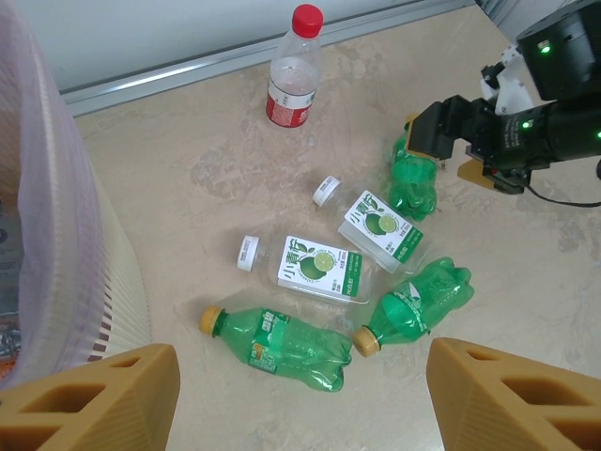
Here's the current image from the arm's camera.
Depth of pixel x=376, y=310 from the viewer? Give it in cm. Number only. 42.0
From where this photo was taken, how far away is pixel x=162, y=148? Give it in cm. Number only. 48.5
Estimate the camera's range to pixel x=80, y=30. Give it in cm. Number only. 49.1
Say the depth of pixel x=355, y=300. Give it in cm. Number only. 41.5
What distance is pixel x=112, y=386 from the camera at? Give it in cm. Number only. 6.9
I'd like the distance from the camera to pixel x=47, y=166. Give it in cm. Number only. 13.7
